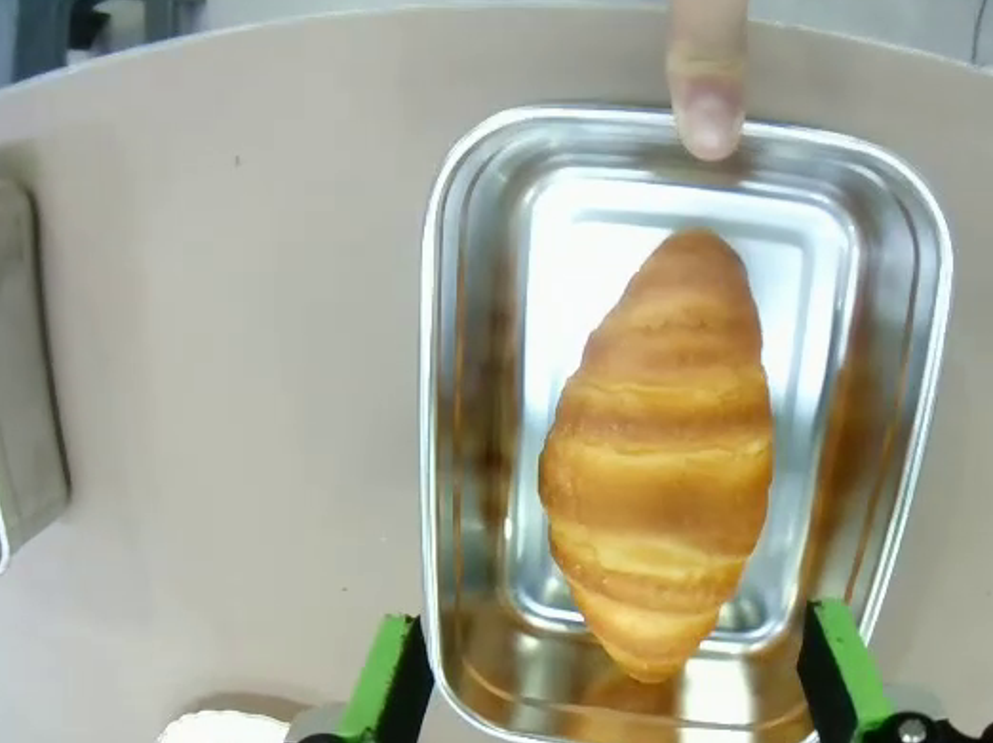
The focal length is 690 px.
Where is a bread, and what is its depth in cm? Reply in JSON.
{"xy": [659, 470], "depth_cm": 18.0}
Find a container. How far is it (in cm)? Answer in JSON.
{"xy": [430, 445], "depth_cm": 17.5}
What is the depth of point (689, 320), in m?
0.179
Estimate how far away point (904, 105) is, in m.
0.178
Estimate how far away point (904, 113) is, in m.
0.179
